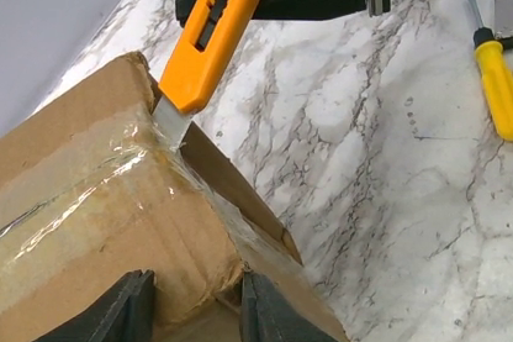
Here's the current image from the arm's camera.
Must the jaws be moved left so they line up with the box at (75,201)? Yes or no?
Yes
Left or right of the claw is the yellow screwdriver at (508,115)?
Confirmed: right.
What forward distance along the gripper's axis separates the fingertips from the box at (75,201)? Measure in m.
About 0.03 meters, forward only.
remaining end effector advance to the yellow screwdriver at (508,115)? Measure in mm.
182 millimeters in the pointing direction.
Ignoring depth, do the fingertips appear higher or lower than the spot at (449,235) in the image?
The fingertips are lower in the image.
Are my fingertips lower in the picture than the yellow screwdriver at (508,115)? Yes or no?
Yes.
